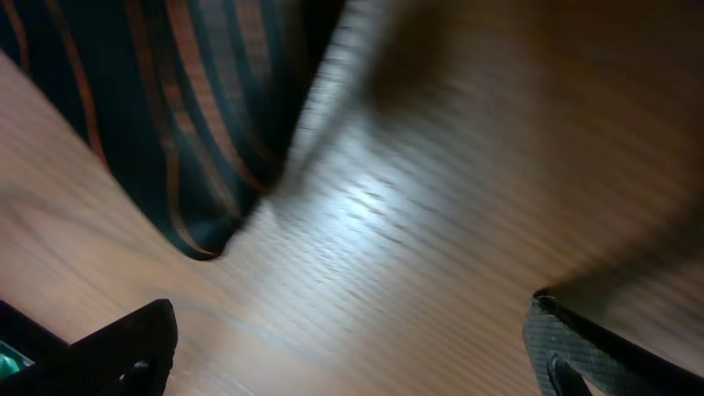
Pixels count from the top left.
From the viewpoint of this photo, point 485,77 is 7 centimeters away.
The z-distance from the camera to point 619,265 is 8 centimeters.
Seen from the camera, point 217,150 lies at a depth of 11 centimeters.
